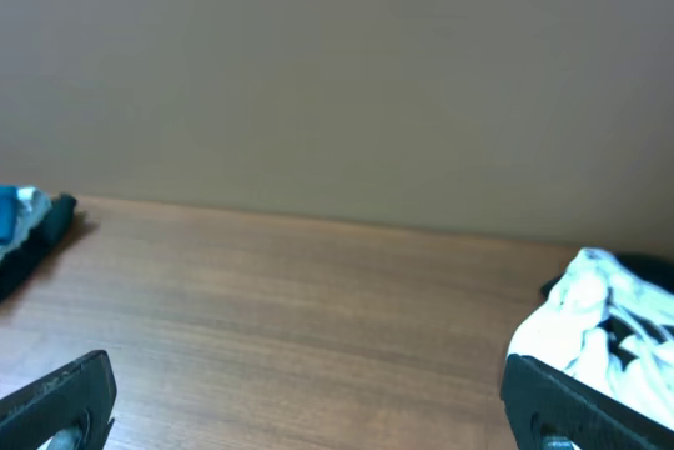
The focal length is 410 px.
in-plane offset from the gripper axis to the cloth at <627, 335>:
12.0 inches right, 7.7 inches down
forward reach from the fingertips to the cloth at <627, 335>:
9.7 inches
